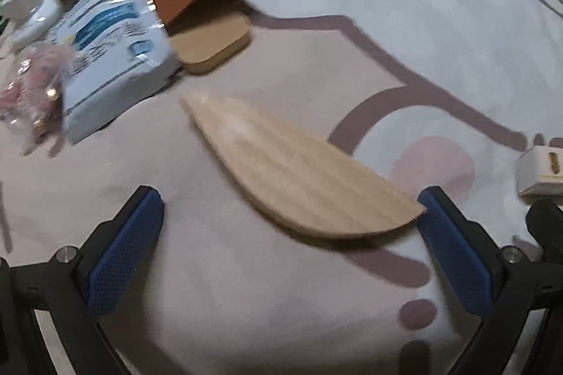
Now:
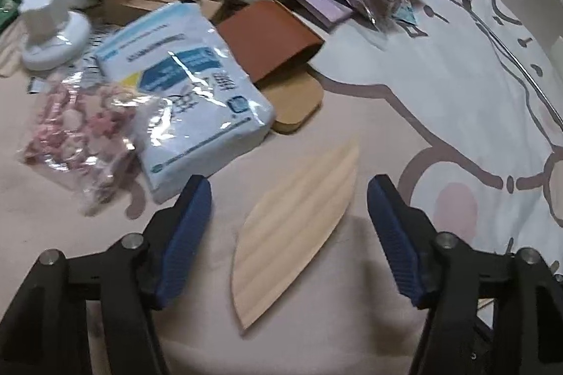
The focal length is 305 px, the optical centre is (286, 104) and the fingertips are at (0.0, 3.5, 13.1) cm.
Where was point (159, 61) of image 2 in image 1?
[88, 21]
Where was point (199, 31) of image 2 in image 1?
out of view
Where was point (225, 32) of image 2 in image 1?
out of view
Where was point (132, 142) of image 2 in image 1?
[56, 92]
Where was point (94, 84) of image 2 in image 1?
[41, 50]
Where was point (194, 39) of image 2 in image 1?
out of view
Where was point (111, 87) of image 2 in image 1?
[51, 49]
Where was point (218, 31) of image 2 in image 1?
out of view
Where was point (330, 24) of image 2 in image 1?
out of view
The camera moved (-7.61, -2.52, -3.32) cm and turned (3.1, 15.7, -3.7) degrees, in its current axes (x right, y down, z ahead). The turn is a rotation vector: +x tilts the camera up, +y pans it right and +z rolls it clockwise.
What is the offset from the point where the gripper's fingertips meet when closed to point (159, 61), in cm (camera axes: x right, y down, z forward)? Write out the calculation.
In image 1: (88, 21)
Lens distortion: too large to triangulate
Depth ≈ 13.8 cm
Right of the camera ≈ -6.2 cm
Down from the camera ≈ -2.1 cm
Offset = (right, down, depth) - fingertips = (-6.2, -2.1, 13.8) - (0.0, 3.5, 13.1) = (-6.2, -5.6, 0.7) cm
Between the fingers? no
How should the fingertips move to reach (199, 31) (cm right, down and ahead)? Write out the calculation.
In image 1: out of view, so can't triangulate
Depth ≈ 15.4 cm
Right of the camera ≈ -4.6 cm
Down from the camera ≈ -3.9 cm
Offset = (right, down, depth) - fingertips = (-4.6, -3.9, 15.4) - (0.0, 3.5, 13.1) = (-4.6, -7.4, 2.3) cm
Between the fingers? no
